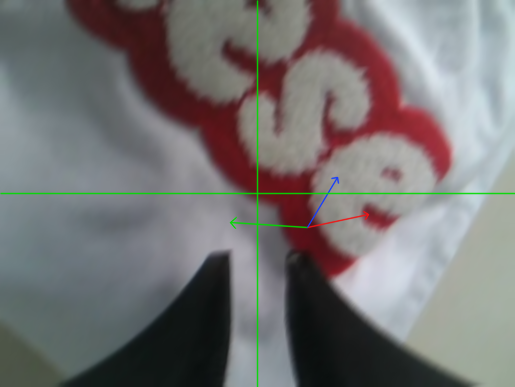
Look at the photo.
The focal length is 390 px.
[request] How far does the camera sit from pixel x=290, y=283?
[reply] 10.8 centimeters
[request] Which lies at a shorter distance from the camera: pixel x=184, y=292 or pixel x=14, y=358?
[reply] pixel x=184, y=292
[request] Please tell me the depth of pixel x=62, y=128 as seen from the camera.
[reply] 12.7 centimeters
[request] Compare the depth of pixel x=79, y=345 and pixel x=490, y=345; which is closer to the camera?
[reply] pixel x=79, y=345
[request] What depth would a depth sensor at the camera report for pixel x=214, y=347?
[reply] 8.3 centimeters
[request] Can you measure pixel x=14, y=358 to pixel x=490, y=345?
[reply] 21.9 centimeters
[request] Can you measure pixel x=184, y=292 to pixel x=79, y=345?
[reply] 6.5 centimeters
